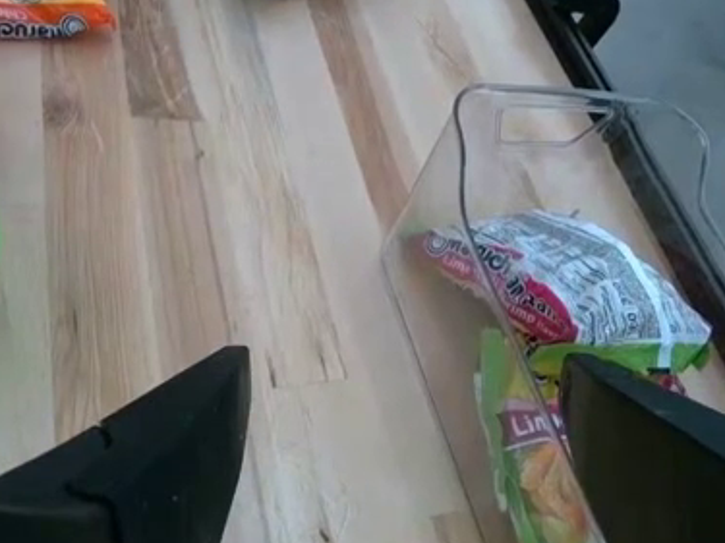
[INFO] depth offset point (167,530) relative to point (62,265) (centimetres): -21.3
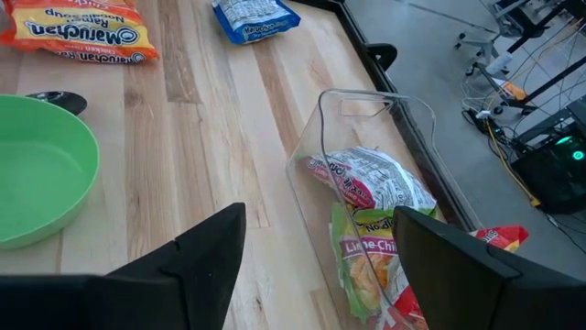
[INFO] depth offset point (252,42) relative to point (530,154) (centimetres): -188.5
